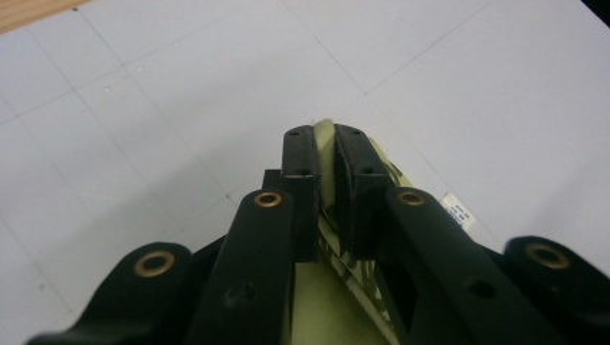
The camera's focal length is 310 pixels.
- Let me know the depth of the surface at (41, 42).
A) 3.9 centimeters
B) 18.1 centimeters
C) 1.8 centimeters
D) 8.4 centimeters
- B)
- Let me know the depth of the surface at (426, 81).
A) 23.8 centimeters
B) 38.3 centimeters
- A)
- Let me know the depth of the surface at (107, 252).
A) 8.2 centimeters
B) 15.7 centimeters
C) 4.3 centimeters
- B)
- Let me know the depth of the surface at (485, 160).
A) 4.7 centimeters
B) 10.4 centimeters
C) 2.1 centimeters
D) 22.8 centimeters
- D)
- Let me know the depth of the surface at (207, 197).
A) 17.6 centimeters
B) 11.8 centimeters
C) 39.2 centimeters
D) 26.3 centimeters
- A)
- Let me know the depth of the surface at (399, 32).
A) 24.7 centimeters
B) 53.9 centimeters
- A)
